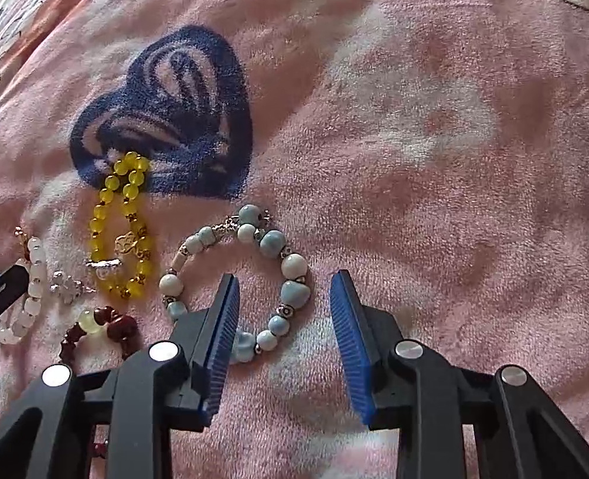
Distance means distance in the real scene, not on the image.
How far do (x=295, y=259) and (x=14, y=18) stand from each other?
535 mm

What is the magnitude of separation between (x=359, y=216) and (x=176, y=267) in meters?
0.08

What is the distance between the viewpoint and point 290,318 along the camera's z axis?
5.25 inches

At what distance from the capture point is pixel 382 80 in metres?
0.14

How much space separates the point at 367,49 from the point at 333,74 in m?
0.02

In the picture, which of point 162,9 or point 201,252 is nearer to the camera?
point 201,252

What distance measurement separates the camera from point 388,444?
0.11 m

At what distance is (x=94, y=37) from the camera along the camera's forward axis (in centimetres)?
21.2

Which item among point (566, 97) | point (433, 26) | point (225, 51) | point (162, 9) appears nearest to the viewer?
point (566, 97)

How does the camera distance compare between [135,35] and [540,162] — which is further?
[135,35]

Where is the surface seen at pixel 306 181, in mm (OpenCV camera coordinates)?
(5, -23, 144)

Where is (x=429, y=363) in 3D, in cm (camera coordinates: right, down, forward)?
(3.0, 2.8, 7.3)

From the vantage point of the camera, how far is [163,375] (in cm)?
7.1

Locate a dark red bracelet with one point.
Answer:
[100, 330]

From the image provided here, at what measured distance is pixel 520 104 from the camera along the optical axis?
0.388ft

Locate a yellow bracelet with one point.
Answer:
[115,227]

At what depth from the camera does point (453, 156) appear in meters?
0.13

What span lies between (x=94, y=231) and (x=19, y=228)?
0.08 metres

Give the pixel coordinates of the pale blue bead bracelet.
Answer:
(270, 242)

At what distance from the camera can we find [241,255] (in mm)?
146
